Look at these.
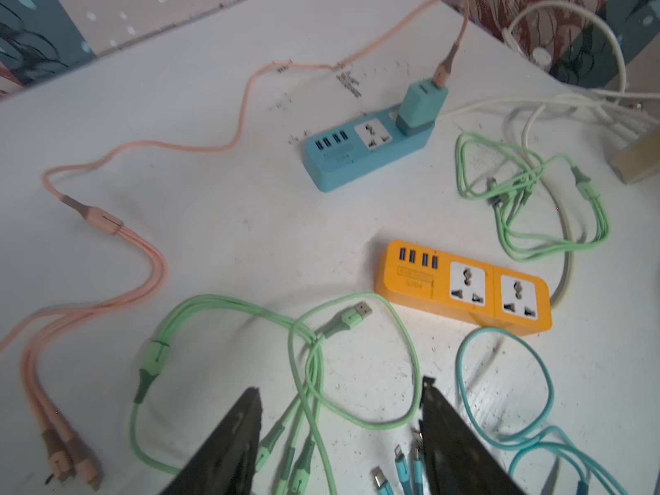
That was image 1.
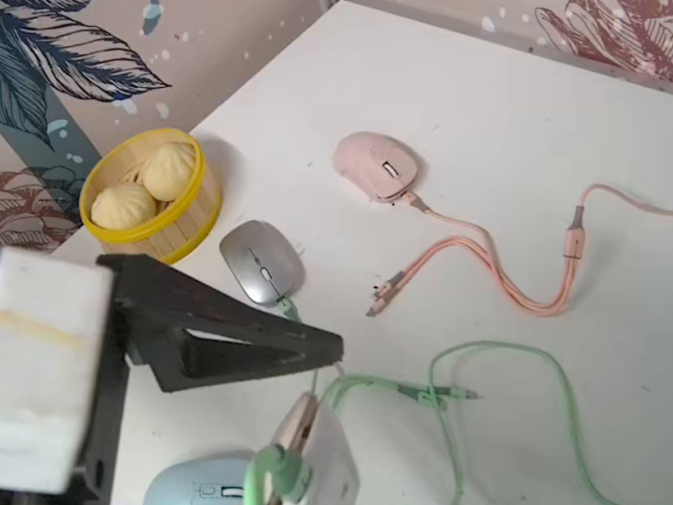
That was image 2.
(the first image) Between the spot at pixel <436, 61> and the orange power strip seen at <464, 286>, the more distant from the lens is the spot at pixel <436, 61>.
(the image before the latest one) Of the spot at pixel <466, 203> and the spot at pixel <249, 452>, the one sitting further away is the spot at pixel <466, 203>.
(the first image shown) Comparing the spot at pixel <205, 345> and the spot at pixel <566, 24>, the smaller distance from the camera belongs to the spot at pixel <205, 345>.
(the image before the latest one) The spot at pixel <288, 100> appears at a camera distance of 0.358 metres.
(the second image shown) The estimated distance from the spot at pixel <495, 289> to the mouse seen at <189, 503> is 0.316 metres.
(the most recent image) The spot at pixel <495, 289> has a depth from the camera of 0.531 metres.
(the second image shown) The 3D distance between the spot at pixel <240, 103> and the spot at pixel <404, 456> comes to 0.502 metres.
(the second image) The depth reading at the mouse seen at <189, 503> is 0.436 metres.
